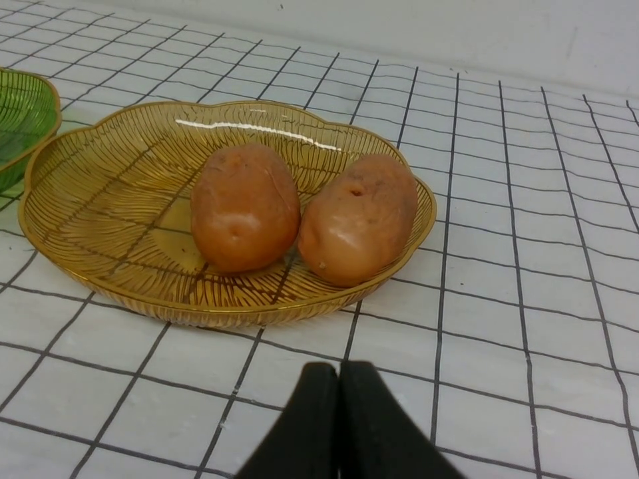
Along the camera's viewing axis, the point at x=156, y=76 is 60.5cm out.
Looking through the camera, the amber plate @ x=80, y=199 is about 39.5cm away.
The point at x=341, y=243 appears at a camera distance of 32.2cm.
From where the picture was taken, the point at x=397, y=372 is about 31.2cm away.
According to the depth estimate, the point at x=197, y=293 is 34.4cm from the camera.
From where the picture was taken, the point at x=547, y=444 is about 28.4cm away.
